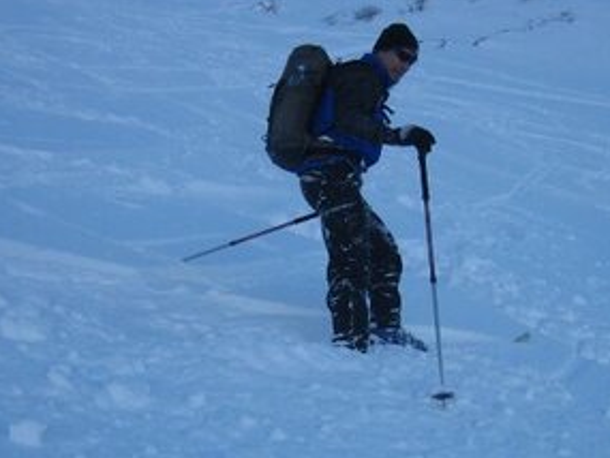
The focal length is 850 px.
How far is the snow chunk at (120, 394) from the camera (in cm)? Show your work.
Opposite edges: (99, 392), (150, 401)
True size ~ 22.5 cm
Size in pixels = sqrt((150 - 99)**2 + (401 - 392)**2) = 52 px
Distance = focal length * true size / size in pixels = 850 * 22.5 / 52 = 367.8 cm
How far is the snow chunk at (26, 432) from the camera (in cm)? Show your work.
Opposite edges: (8, 432), (44, 432)
True size ~ 14.0 cm
Size in pixels = 44 - 8 = 36 px
Distance = focal length * true size / size in pixels = 850 * 14.0 / 36 = 330.6 cm
